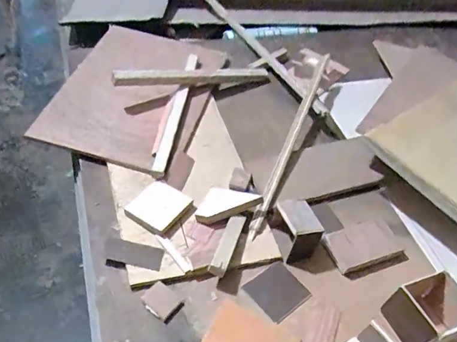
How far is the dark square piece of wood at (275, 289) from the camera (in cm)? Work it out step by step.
Endpoints: (258, 273), (294, 310)
Physical size ≈ 6.9 cm
Size in pixels = √((294 − 258)² + (310 − 273)²) = 52 px
Focal length ≈ 430 px
Depth = focal length × physical size / size in pixels = 430 × 6.9 / 52 = 57.1 cm
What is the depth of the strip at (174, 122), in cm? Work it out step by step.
Endpoints: (191, 53), (155, 172)
Physical size ≈ 21.4 cm
Size in pixels = √((191 − 155)² + (172 − 53)²) = 124 px
Depth = focal length × physical size / size in pixels = 430 × 21.4 / 124 = 74.2 cm
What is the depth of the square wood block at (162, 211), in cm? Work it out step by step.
Endpoints: (140, 225), (176, 188)
Physical size ≈ 7.4 cm
Size in pixels = √((176 − 140)² + (225 − 188)²) = 52 px
Depth = focal length × physical size / size in pixels = 430 × 7.4 / 52 = 61.2 cm
